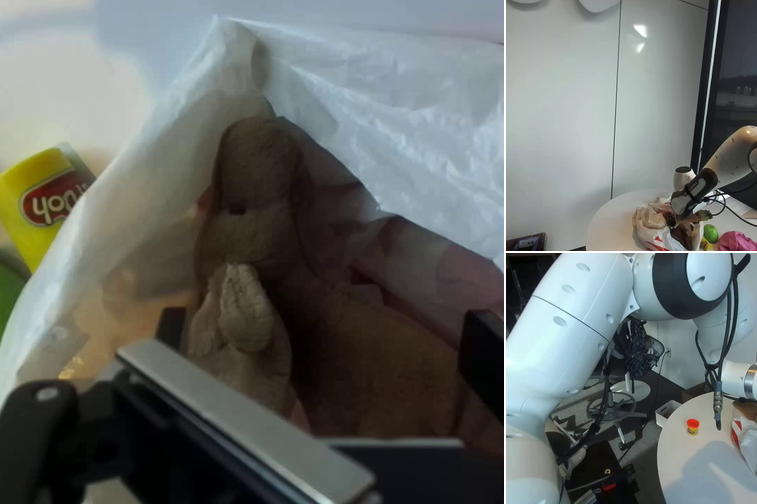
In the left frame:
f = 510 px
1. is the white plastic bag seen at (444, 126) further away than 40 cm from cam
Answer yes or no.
No
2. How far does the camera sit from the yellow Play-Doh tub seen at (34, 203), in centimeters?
21.0 cm from the camera.
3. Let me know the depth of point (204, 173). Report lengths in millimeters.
The camera is 187 mm from point (204, 173).
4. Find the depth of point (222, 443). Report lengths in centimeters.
8.3 cm or so.
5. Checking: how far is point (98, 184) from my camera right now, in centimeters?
16.4 cm.
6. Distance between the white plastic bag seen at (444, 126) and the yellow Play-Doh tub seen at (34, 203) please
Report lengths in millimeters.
Somewhere around 159 mm.
